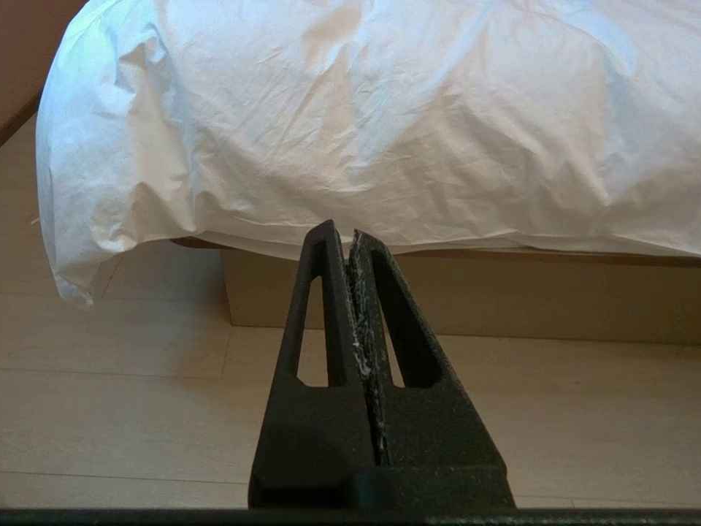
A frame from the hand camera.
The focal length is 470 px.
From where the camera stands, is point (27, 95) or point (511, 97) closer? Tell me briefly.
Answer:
Point (511, 97) is in front.
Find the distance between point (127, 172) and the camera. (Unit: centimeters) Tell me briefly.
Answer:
The camera is 55.4 cm from point (127, 172).
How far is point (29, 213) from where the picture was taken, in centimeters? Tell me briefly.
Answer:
It's roughly 119.0 cm from the lens.
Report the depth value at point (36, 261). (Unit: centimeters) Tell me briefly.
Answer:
The camera is 107.1 cm from point (36, 261).
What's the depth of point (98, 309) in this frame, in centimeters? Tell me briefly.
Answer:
The camera is 98.5 cm from point (98, 309).
